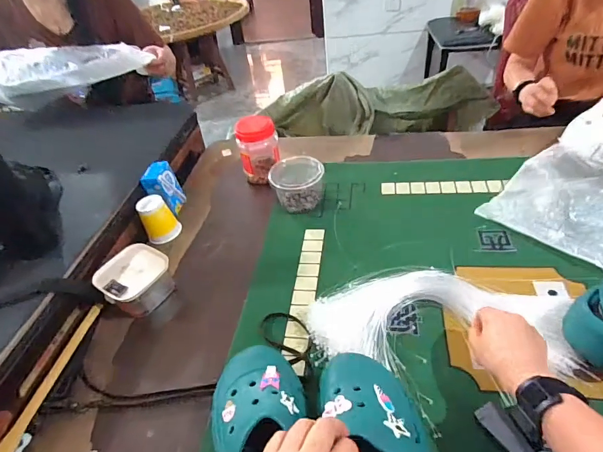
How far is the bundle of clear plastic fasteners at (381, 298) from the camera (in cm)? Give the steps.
Edge pixels: (306, 318), (563, 327)
Actual size ≈ 37.5 cm
Size in the image = sqrt((563 - 306)^2 + (327 - 318)^2) = 257 px
Focal length ≈ 400 px
Distance = focal length * actual size / size in the image = 400 * 37.5 / 257 = 58.4 cm
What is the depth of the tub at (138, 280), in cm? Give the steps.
Edge pixels: (110, 303), (164, 254)
Actual size ≈ 13.2 cm
Size in the image = sqrt((164 - 110)^2 + (303 - 254)^2) = 73 px
Distance = focal length * actual size / size in the image = 400 * 13.2 / 73 = 72.3 cm
